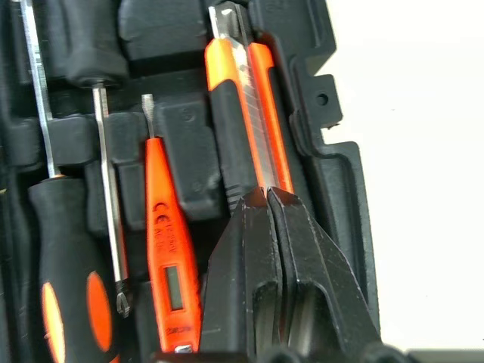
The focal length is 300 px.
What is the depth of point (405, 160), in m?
0.133
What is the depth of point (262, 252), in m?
0.064
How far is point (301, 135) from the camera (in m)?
0.119
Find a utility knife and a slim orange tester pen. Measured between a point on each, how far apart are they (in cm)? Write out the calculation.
Utility knife: at (242, 113), depth ≈ 11.6 cm
Slim orange tester pen: at (162, 228), depth ≈ 11.5 cm
Gap in the image plane ≈ 5.4 cm
Depth gap = 11.6 - 11.5 = 0.1 cm
Distance = √(gap in the image plane² + depth gap²) = √(5.4² + 0.1²) = 5.4 cm
